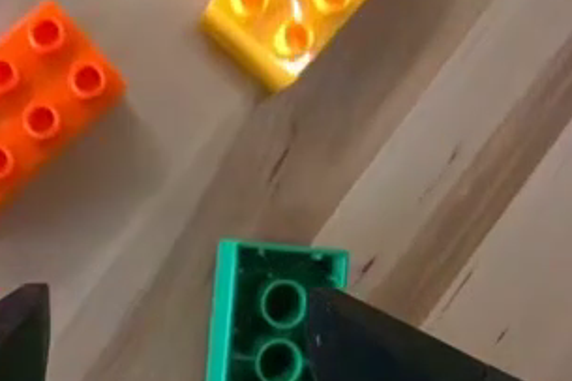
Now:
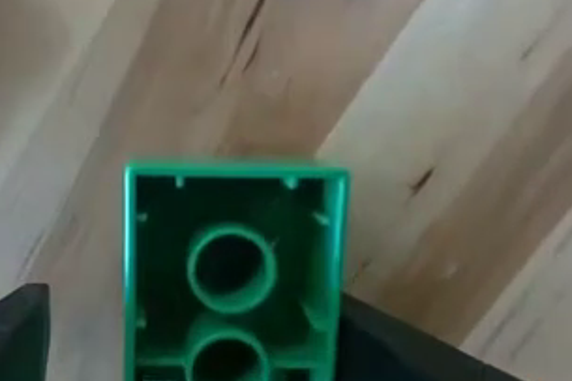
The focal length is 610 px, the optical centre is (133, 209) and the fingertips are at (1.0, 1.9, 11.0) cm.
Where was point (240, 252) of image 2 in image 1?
[288, 294]
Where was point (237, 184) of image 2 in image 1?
[290, 255]
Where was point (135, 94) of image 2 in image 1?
[208, 205]
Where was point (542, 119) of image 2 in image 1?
[433, 233]
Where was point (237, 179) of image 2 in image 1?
[289, 252]
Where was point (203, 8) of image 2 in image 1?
[250, 159]
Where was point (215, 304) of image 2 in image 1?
[274, 323]
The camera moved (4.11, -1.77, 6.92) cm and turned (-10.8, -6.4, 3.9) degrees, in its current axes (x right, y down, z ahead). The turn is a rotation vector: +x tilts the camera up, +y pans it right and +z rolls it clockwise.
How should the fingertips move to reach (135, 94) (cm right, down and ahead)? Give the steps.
Match in image 1: (208, 205)
Lens distortion: small
Without the rotation = (208, 205) rotated by (10.8, 6.4, -3.9) degrees = (276, 79)
Parallax in x = 276 − 135 = 141 px
Pixels from centre = 276 − 133 = 143 px
Depth = (focal length × move right − pixels from centre × move ahead) ÷ parallax = (610 × 4.11 − 143 × 6.92) ÷ 141 = (2507.1 − 989.56) ÷ 141 = 1517.54 ÷ 141 = 10.8 cm
Right of the camera = (x − centre x) × depth ÷ focal length = (135 − 133) × 10.8 ÷ 610 = 0.0 cm
Down from the camera = (y − centre y) × depth ÷ focal length = (94 − 209) × 10.8 ÷ 610 = -2.0 cm
From the fingertips = (right, down, depth) − fingertips = (0.0, -2.0, 10.8) − (1.0, 1.9, 11.0) = (-1.0, -3.9, -0.2) cm
Between the fingers? no
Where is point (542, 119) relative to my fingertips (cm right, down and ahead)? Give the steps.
Match in image 1: (433, 233)
Lens distortion: small, but the parallax is too slight for a reliable depth
Depth ≈ 10.6 cm
Right of the camera = (x − centre x) × depth ÷ focal length = (542 − 133) × 10.6 ÷ 610 = 7.1 cm
Down from the camera = (y − centre y) × depth ÷ focal length = (119 − 209) × 10.6 ÷ 610 = -1.6 cm
From the fingertips = (right, down, depth) − fingertips = (7.1, -1.6, 10.6) − (1.0, 1.9, 11.0) = (6.1, -3.5, -0.4) cm
Between the fingers? no
